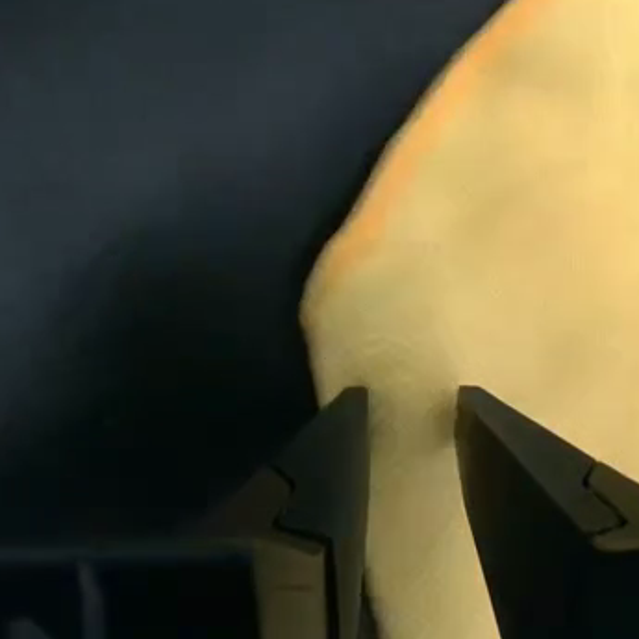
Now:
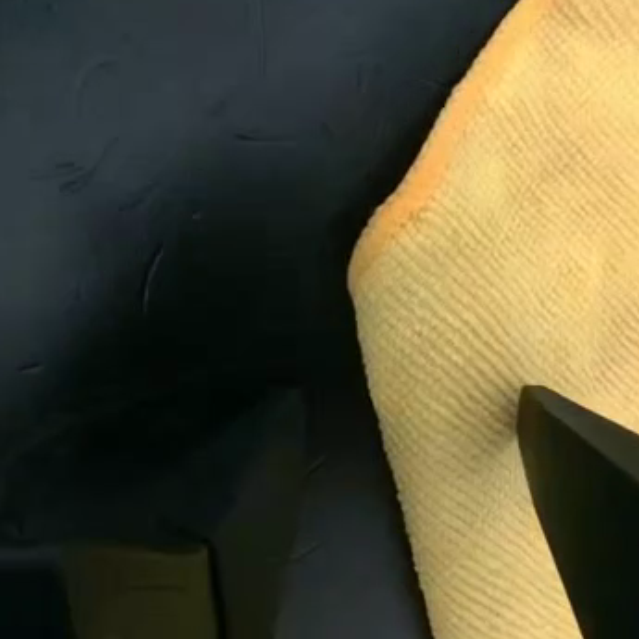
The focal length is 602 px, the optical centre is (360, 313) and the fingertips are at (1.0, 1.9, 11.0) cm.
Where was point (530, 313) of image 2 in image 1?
[470, 327]
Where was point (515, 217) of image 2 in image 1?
[458, 247]
